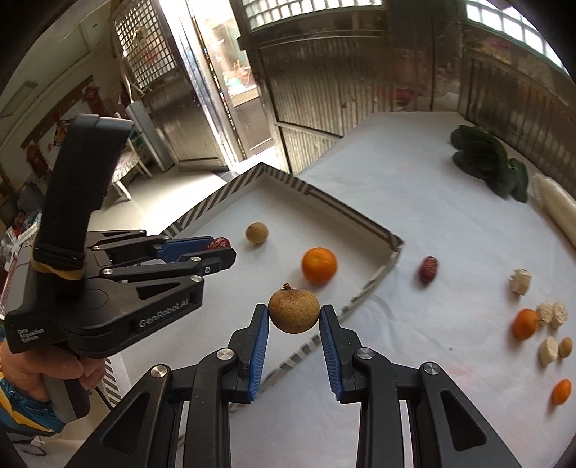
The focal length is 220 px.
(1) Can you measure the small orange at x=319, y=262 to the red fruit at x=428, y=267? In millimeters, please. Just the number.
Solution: 108
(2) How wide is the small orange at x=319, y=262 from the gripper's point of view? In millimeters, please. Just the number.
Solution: 32
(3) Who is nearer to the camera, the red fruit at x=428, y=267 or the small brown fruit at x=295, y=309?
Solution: small brown fruit
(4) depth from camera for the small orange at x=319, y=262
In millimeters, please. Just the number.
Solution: 194
